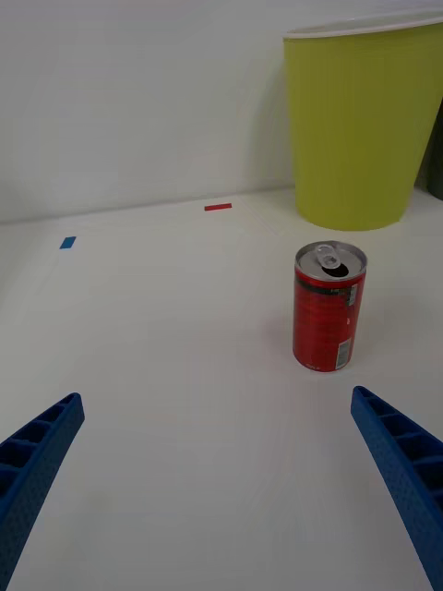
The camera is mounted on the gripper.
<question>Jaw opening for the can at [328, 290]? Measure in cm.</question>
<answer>Probably around 4.8 cm.</answer>
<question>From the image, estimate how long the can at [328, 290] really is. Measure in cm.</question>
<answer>close to 10.9 cm</answer>
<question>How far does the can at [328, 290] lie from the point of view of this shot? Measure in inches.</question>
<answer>10.1 in, roughly.</answer>
